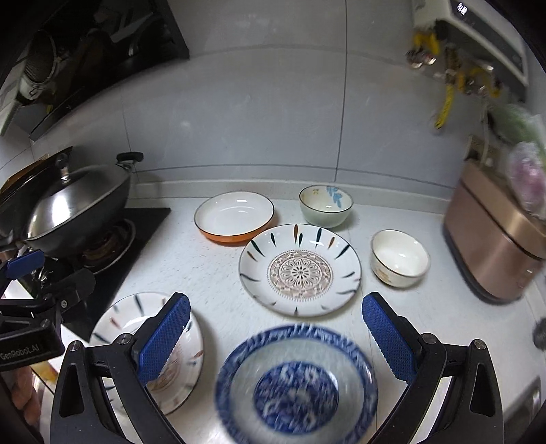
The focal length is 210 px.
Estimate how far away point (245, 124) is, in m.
0.474
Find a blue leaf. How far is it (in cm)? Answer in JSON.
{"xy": [338, 197], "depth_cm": 49.2}
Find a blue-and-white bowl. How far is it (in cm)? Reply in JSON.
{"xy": [296, 382], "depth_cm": 20.5}
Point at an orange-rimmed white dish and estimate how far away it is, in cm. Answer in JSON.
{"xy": [235, 217], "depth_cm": 45.6}
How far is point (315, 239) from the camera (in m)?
0.401
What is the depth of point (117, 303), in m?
0.254
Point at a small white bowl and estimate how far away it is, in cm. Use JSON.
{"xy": [400, 257], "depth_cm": 37.5}
